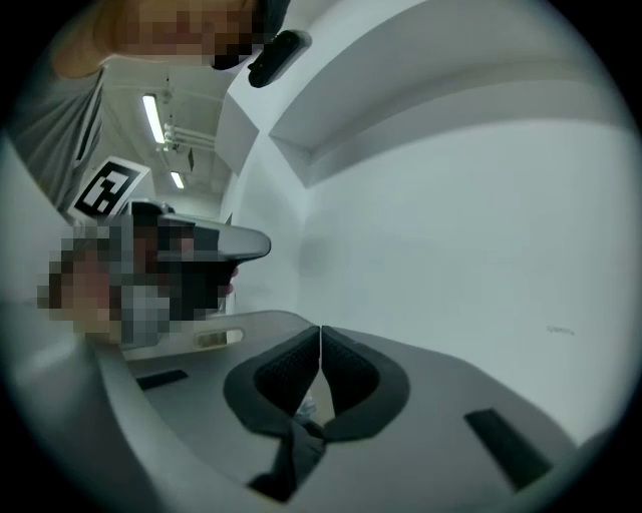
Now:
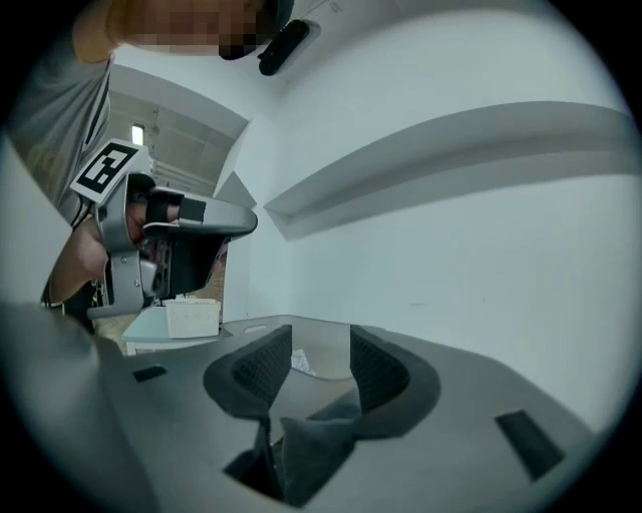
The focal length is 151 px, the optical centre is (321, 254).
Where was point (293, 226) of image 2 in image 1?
[313, 167]
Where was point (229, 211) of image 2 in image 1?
moved
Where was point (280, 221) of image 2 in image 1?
[296, 158]
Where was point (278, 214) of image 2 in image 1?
[291, 147]
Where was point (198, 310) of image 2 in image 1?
hidden
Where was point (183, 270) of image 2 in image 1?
moved
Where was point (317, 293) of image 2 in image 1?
[350, 275]
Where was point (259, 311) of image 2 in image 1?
[254, 294]
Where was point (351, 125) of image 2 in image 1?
out of view
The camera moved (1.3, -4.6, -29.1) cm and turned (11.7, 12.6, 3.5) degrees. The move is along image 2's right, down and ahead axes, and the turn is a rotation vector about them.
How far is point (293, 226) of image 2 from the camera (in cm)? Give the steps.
Same point in image 1: (313, 167)
Lens distortion: too large to triangulate
Depth by eye ~ 76.9 cm
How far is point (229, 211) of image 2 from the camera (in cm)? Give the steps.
Same point in image 1: it moved, so can't triangulate
Depth by eye ~ 13.6 cm
